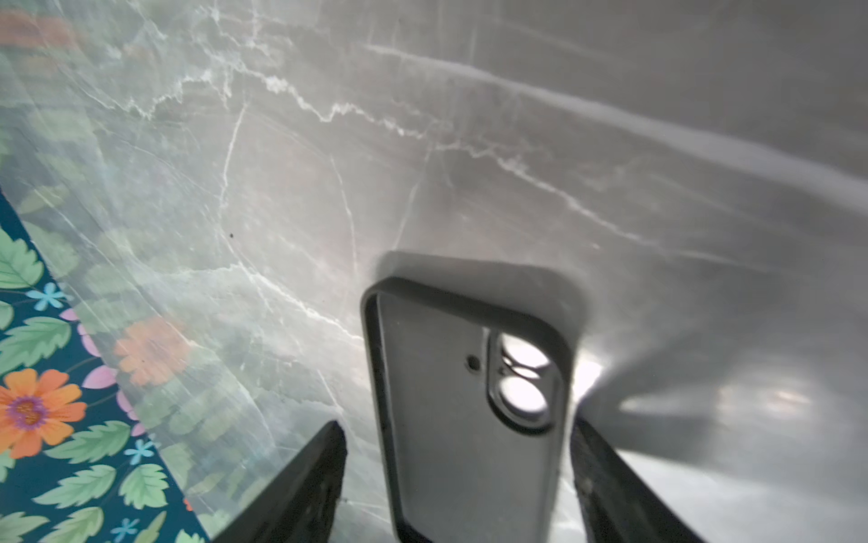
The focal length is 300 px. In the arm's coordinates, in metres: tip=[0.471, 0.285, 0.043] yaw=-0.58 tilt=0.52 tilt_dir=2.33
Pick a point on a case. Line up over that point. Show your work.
Case: at (469, 399)
Going straight down, the gripper lands at: (475, 393)
Offset right in the image ≈ -0.002 m
Offset up in the image ≈ -0.004 m
Image right, in the arm's axes = (cos(yaw), sin(yaw)) = (cos(-0.58), sin(-0.58)) = (0.836, -0.548)
Image up, in the arm's axes = (-sin(yaw), cos(yaw)) = (0.548, 0.836)
Move = offset right × image right + offset up × image up = -0.002 × (0.836, -0.548) + (-0.004) × (0.548, 0.836) = (-0.004, -0.002) m
New position = tip + move = (0.471, 0.285) + (-0.004, -0.002) = (0.467, 0.283) m
Distance to move = √((-0.004)² + (-0.002)²) = 0.004 m
Lined up already (within 0.02 m)? 0.004 < 0.02, so yes
